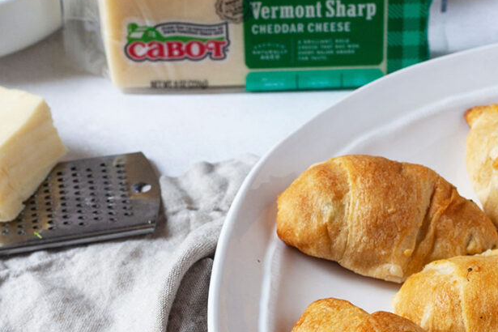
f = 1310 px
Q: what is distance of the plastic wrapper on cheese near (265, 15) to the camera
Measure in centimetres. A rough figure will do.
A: The depth is 55 centimetres.
